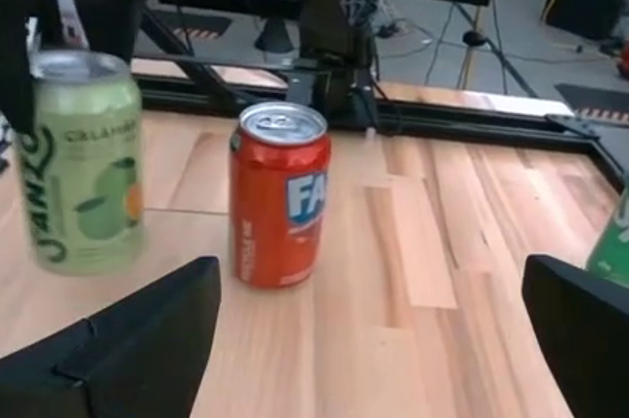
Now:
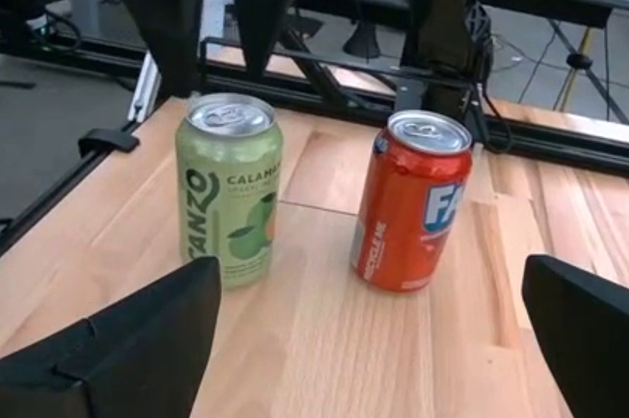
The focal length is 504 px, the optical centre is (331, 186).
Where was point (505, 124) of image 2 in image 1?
[395, 106]
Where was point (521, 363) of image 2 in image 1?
[414, 341]
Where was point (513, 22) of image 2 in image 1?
[416, 6]
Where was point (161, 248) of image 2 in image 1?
[27, 275]
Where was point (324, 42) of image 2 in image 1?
[233, 40]
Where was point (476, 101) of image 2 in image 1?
[368, 86]
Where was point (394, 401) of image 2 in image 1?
[273, 401]
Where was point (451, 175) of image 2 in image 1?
[308, 165]
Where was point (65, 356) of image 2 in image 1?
on the gripper
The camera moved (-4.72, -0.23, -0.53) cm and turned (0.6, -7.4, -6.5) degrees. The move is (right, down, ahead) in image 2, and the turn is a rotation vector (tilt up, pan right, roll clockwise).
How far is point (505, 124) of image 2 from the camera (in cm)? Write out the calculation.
In image 1: (395, 106)
Lens distortion: small
With the camera's turn undone = (395, 106) rotated by (-0.6, 7.4, 6.5) degrees = (471, 121)
Disparity in x = 471 − 505 = -34 px
Pixels from centre = 471 − 331 = 140 px
Depth = (focal length × move right − pixels from centre × move ahead) / disparity = (504 × (-4.72) − 140 × (-0.53)) / (-34) = (-2378.88 − (-74.2)) / (-34) = -2304.68 / (-34) = 67.8 cm
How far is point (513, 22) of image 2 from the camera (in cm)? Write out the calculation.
In image 1: (416, 6)
Lens distortion: small
With the camera's turn undone = (416, 6) rotated by (-0.6, 7.4, 6.5) degrees = (505, 21)
Disparity in x = 505 − 513 = -8 px, too small to triangulate
Depth by eye ≈ 367.1 cm
